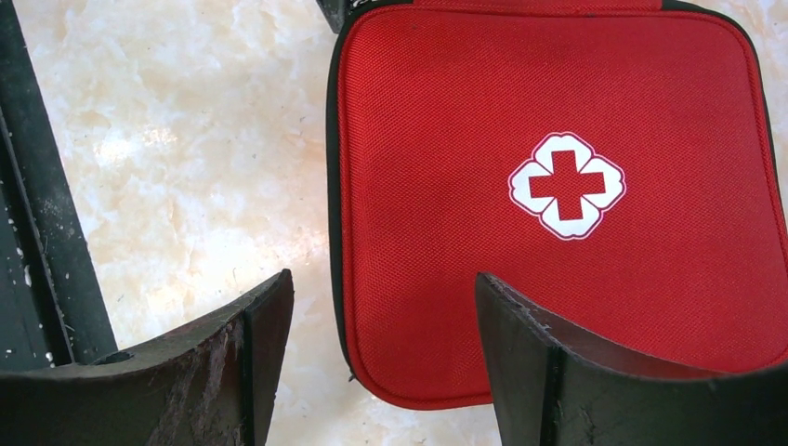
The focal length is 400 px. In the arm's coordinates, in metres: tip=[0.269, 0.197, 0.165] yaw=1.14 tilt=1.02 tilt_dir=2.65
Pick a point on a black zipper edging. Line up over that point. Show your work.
Black zipper edging: at (332, 101)
Going straight down, the gripper lands at: (374, 282)
Gap right in the image: about -0.024 m
Gap up in the image: about 0.096 m
Image right, in the arm's axes = (cos(yaw), sin(yaw)) = (cos(1.14), sin(1.14)) = (0.418, 0.909)
Image up, in the arm's axes = (-sin(yaw), cos(yaw)) = (-0.909, 0.418)
Move = gap right * image right + gap up * image up = -0.024 * (0.418, 0.909) + 0.096 * (-0.909, 0.418) = (-0.097, 0.018) m
Target = tip + move = (0.269, 0.197) + (-0.097, 0.018) = (0.172, 0.215) m
Length of the move = sqrt((-0.097)^2 + 0.018^2) = 0.099 m
Lined up before moving (within 0.02 m)? 0.099 >= 0.02, so no
